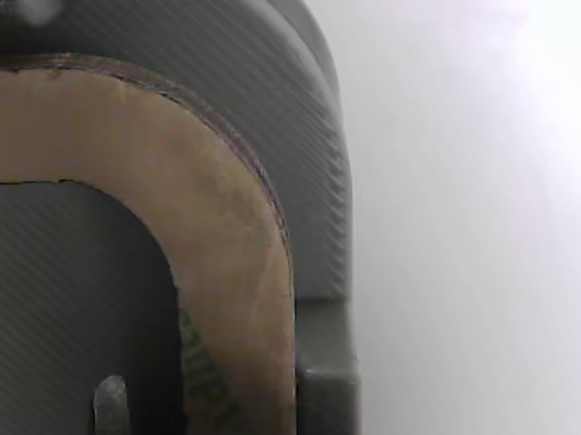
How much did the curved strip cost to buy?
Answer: The photo can't show what the strip cost, so I can't tell.
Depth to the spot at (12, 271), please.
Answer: about 0.136 m
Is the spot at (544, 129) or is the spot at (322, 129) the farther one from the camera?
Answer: the spot at (544, 129)
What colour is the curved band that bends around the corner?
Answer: The curved band is tan or light brown.
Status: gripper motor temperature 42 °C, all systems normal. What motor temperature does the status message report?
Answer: 42 °C
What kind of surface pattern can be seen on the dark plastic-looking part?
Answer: It has fine parallel ridges running across it.
